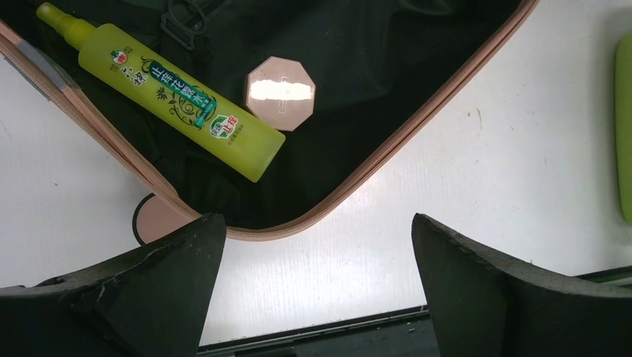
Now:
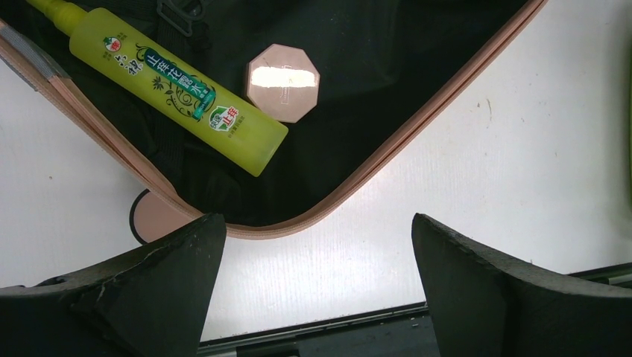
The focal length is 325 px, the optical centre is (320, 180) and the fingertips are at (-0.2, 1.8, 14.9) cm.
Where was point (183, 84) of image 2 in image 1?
[185, 94]
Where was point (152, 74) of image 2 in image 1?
[156, 84]
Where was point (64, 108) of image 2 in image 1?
[75, 116]
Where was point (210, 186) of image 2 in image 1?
[210, 191]
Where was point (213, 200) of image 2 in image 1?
[213, 204]
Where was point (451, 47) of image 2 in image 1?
[440, 59]
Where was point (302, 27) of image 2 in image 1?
[298, 41]
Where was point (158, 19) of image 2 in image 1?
[161, 34]
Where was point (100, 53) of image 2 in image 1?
[108, 65]
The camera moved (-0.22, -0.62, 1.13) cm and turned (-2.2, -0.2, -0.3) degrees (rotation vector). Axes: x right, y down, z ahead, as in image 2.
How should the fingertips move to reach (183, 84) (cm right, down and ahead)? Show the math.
In image 1: (185, 94)
Lens distortion: small
Corrected for the turn = (185, 94) rotated by (2.2, 0.2, 0.3) degrees = (185, 80)
Parallax in y = 80 - 84 = -4 px, too small to triangulate
Depth by eye ≈ 24.6 cm
Right of the camera = (x - centre x) × depth / focal length = (183 - 320) × 24.6 / 325 = -10.4 cm
Down from the camera = (y - centre y) × depth / focal length = (84 - 180) × 24.6 / 325 = -7.3 cm
From the fingertips = (right, down, depth) - fingertips = (-10.4, -7.3, 24.6) - (-0.2, 1.8, 14.9) = (-10.2, -9.1, 9.7) cm
Is that point where the fingertips would close? no
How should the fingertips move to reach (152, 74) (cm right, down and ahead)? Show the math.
In image 1: (156, 84)
Lens distortion: small
Corrected for the turn = (156, 84) rotated by (2.2, 0.2, 0.3) degrees = (156, 70)
Parallax in x = 156 - 152 = 4 px, too small to triangulate
Depth by eye ≈ 24.1 cm
Right of the camera ≈ -12.6 cm
Down from the camera ≈ -8.0 cm
From the fingertips = (right, down, depth) - fingertips = (-12.6, -8.0, 24.1) - (-0.2, 1.8, 14.9) = (-12.4, -9.8, 9.2) cm
Is that point where the fingertips would close? no
